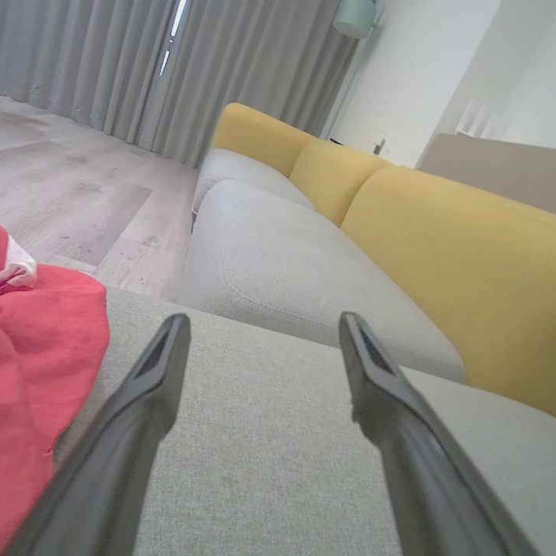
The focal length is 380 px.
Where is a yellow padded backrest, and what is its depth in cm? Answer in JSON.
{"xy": [551, 300], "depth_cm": 71.0}
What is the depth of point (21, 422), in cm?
15.9
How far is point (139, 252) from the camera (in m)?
1.415
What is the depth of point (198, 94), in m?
3.262
